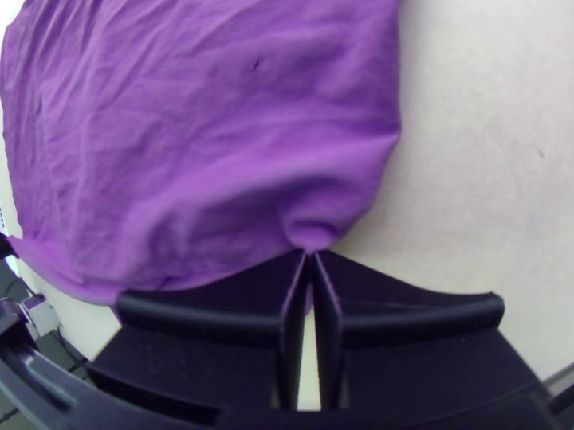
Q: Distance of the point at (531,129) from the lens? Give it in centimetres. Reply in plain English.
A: The depth of the point at (531,129) is 7.3 centimetres.
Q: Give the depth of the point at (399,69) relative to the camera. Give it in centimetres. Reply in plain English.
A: The z-distance from the camera to the point at (399,69) is 8.0 centimetres.
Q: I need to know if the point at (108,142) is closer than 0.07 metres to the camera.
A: no
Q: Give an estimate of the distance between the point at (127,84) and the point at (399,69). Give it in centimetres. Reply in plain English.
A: The actual distance between the point at (127,84) and the point at (399,69) is close to 12.8 centimetres.
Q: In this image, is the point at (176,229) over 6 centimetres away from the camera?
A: yes
